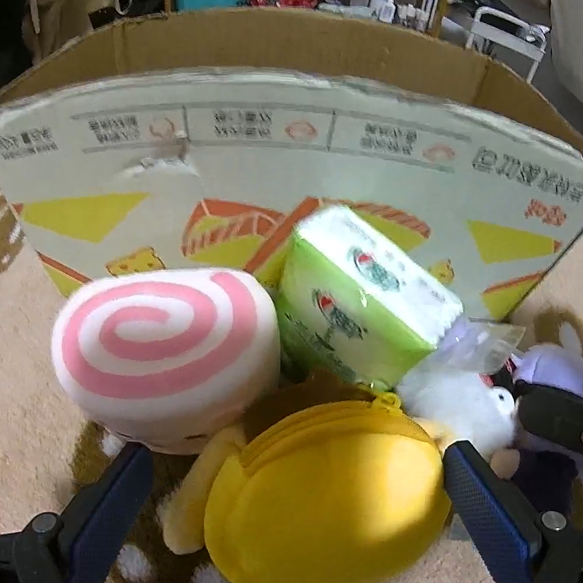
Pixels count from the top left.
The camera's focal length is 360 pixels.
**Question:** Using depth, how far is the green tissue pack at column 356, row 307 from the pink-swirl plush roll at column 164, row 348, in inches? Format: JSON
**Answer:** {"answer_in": 2.2}

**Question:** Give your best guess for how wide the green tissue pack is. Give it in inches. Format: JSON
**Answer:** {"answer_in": 2.0}

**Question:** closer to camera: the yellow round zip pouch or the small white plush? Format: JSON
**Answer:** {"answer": "yellow round zip pouch"}

